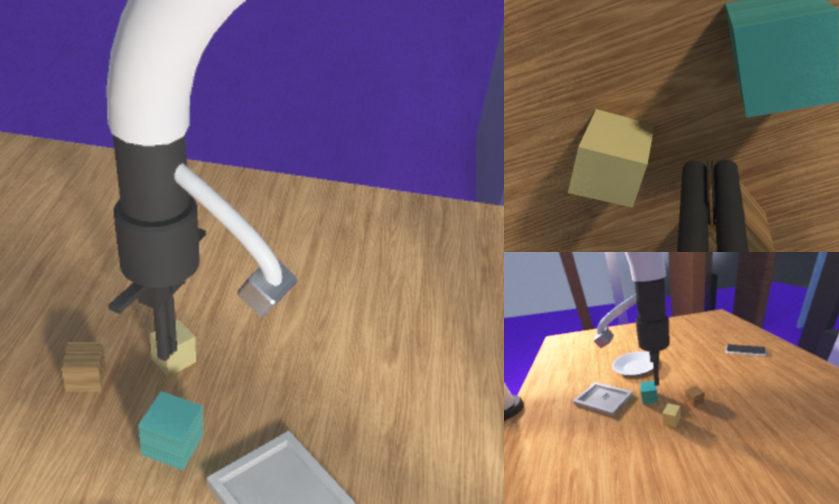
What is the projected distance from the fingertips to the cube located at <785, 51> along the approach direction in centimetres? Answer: 3.5 cm
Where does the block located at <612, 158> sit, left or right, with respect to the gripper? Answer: left
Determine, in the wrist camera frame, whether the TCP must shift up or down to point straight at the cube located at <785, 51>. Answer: up
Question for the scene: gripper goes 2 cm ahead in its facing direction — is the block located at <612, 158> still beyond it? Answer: yes
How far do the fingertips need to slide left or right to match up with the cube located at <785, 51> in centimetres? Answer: right 3.2 cm
